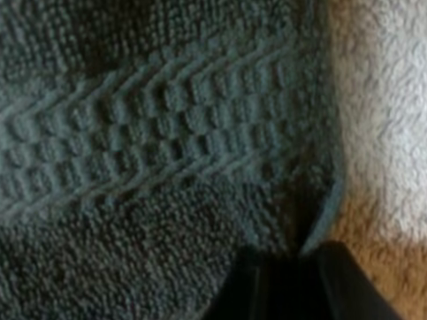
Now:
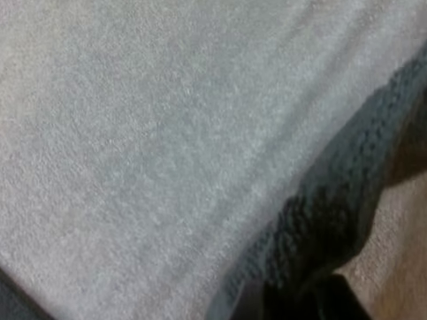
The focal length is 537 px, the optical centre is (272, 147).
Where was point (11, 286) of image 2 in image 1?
out of view
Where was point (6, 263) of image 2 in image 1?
out of view
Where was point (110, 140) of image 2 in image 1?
out of view
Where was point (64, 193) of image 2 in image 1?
out of view
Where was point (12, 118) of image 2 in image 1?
out of view
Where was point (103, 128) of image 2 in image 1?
out of view
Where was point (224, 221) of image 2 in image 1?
out of view
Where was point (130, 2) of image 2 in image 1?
out of view
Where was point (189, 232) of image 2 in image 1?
out of view
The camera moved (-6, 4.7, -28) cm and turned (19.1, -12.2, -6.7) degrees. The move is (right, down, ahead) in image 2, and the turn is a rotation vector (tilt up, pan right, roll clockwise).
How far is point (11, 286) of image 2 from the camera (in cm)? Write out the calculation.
In image 1: out of view, so can't triangulate
Estimated depth ≈ 43.2 cm
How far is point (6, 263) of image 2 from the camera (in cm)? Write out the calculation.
In image 1: out of view, so can't triangulate
Estimated depth ≈ 43.6 cm
